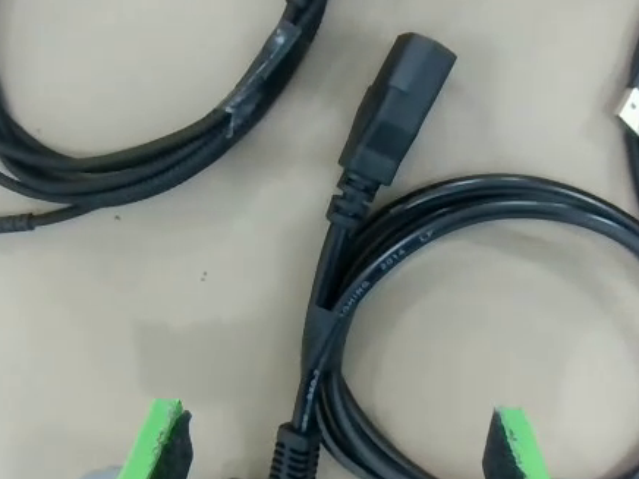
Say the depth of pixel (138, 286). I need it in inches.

Approx. 7.2 inches

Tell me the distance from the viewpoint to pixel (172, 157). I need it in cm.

Approx. 15.9 centimetres

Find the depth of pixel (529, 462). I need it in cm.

Approx. 10.3 centimetres

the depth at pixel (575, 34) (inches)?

Approx. 6.3 inches

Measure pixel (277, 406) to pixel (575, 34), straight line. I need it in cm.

Approx. 16.9 centimetres

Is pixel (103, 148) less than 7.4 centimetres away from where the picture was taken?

No

